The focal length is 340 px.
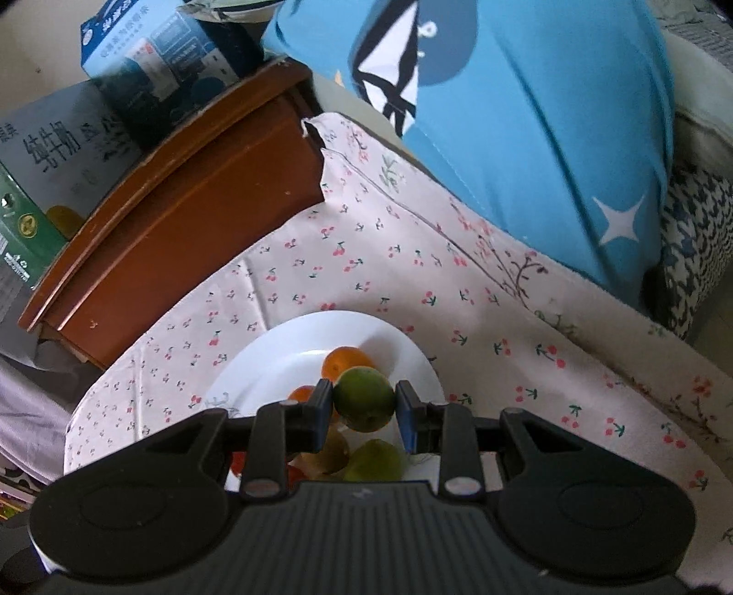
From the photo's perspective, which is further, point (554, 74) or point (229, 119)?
point (229, 119)

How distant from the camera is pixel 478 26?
68 millimetres

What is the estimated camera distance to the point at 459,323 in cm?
21.9

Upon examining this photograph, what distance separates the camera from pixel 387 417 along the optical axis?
130mm

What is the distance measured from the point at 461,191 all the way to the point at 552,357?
3.66 inches

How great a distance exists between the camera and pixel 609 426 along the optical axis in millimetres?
131

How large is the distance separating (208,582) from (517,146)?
13.0 centimetres

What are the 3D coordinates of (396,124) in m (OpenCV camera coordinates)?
(0.017, -0.089, 0.148)

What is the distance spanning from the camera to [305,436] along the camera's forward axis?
0.310 feet

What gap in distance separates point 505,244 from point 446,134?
52 millimetres

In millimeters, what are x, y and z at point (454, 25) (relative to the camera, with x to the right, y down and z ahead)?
(28, -86, 74)

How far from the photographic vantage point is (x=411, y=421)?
0.099 meters

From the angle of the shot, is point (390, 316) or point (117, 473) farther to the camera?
point (390, 316)

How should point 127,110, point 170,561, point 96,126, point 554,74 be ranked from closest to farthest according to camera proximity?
point 170,561, point 554,74, point 96,126, point 127,110

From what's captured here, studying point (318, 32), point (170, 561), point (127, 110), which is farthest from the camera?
point (127, 110)

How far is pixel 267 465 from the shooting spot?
0.210ft

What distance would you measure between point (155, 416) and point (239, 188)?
0.262m

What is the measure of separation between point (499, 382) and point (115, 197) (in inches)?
14.88

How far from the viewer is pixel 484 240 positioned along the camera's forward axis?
0.153 meters

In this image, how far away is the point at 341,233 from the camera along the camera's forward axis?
332 mm

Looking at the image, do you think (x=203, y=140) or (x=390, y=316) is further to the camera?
(x=203, y=140)

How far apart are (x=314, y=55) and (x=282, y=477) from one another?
268 mm

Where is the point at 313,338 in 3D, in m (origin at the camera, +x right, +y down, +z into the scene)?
(-0.036, 0.024, 0.254)
